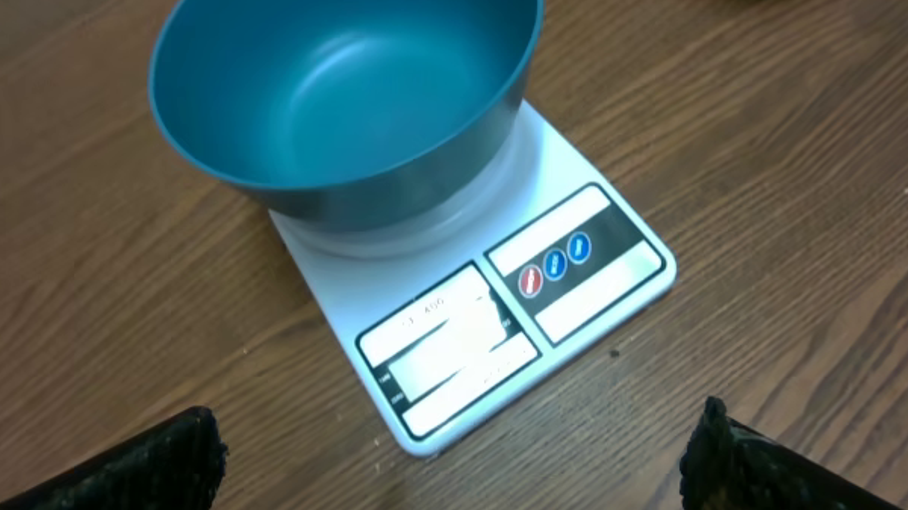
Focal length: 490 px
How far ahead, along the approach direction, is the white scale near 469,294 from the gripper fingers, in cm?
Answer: Estimated 13.1 centimetres.
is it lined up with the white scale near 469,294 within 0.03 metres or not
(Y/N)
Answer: N
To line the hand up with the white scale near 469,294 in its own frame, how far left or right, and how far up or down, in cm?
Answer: It's 0.4 centimetres right and 4.3 centimetres down in the gripper's frame.
